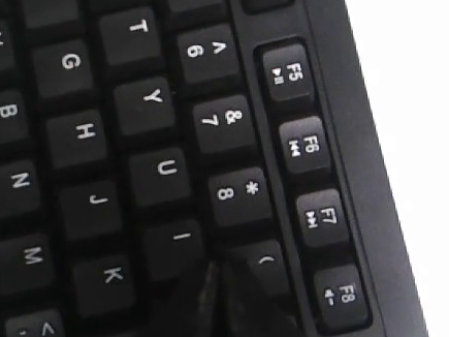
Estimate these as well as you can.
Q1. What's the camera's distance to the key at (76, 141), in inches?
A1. Close to 5 in.

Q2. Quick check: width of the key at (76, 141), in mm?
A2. Just about 14 mm.

